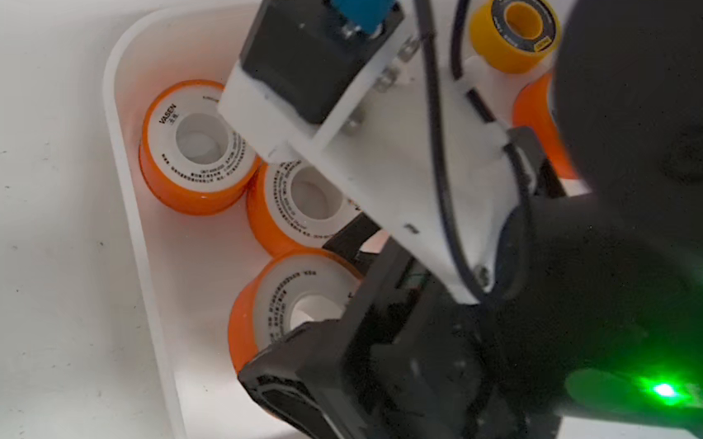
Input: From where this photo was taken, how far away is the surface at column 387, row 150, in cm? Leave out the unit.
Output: 15.0
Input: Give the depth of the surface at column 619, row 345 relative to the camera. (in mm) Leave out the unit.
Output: 153
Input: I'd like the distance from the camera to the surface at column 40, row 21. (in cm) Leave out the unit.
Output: 31.2
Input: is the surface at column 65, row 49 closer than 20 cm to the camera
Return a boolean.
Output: false
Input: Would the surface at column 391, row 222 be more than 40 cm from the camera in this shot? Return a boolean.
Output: false
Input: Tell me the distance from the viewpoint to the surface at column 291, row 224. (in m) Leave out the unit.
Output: 0.309
